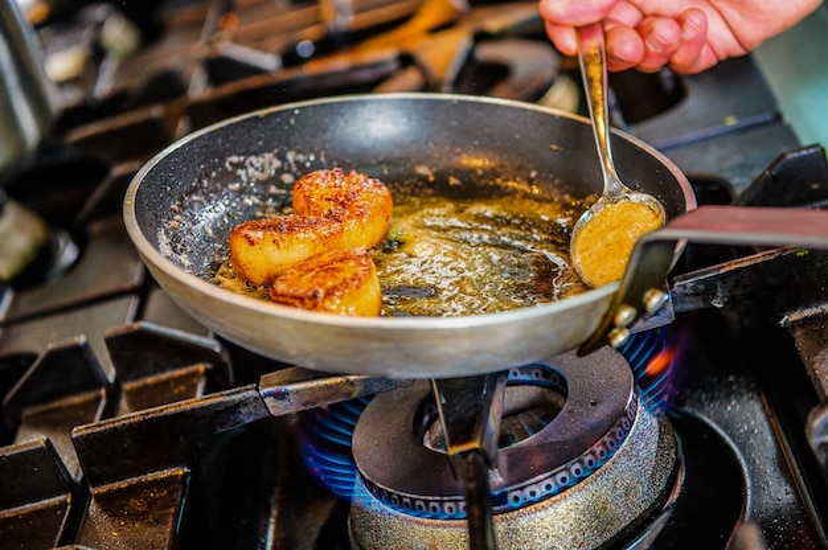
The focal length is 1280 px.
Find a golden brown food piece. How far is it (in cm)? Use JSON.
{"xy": [279, 245], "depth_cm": 61.1}
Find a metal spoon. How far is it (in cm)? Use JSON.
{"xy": [615, 200], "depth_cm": 62.3}
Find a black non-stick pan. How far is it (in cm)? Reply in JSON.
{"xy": [398, 157], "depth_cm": 72.8}
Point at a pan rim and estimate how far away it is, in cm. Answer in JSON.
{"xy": [361, 323], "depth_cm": 49.0}
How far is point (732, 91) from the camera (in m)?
0.821
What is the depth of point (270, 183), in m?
0.711
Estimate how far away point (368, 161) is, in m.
0.730
